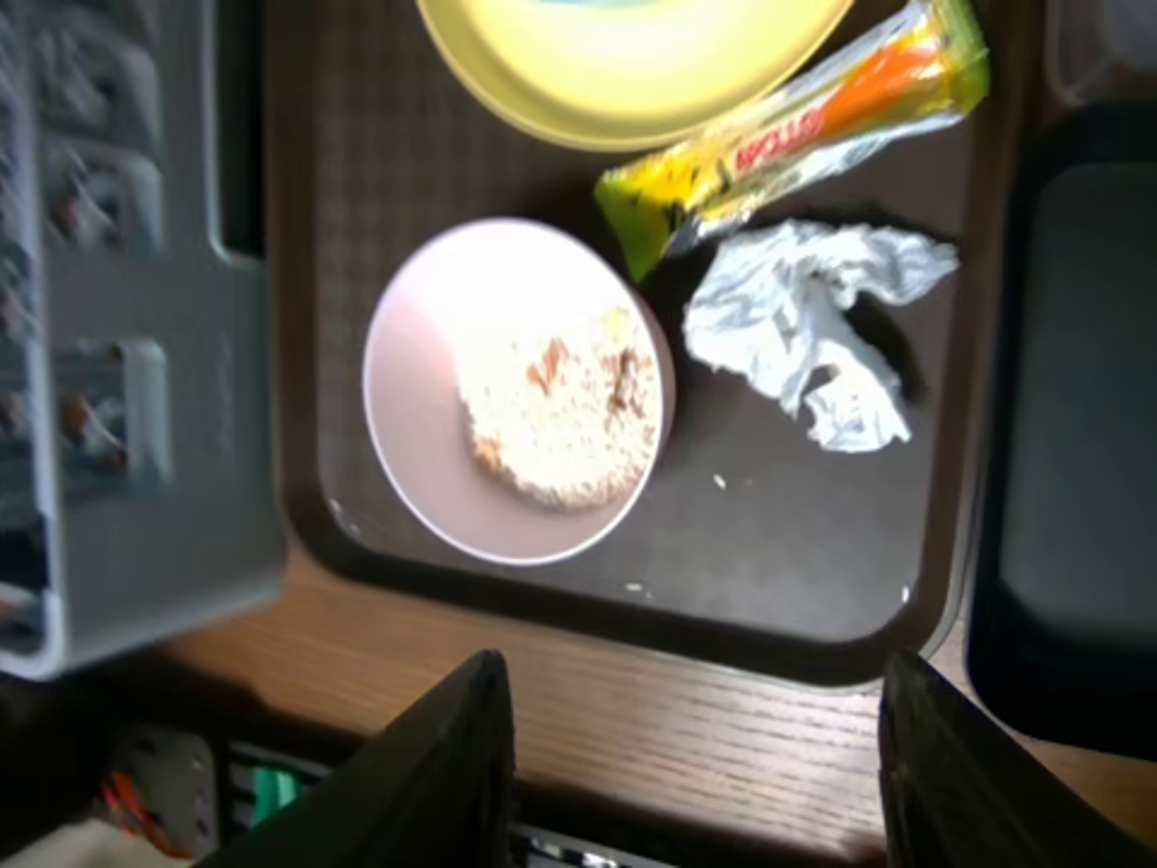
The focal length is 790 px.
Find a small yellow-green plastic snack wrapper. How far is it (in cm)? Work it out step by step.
Location: (900, 85)
Endpoints: (611, 221), (980, 38)
Apparent size = √((980 - 611)² + (221 - 38)²) = 412 px
Real size ≈ 13.4 cm
Depth = focal length · real size / apparent size = 790 · 13.4 / 412 = 25.7 cm
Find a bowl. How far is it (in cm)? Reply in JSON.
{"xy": [504, 276], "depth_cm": 28.9}
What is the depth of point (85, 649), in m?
0.308
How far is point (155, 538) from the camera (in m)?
0.325
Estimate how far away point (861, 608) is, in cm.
28.7
